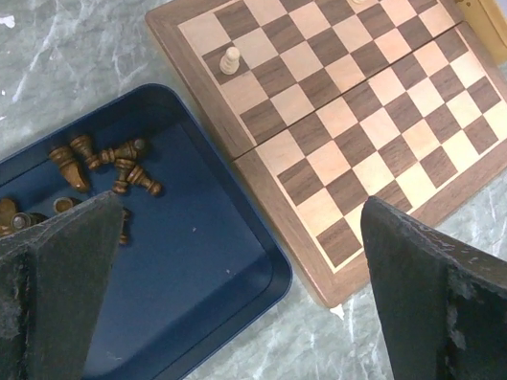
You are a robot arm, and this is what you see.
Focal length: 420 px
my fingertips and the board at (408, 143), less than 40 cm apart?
yes
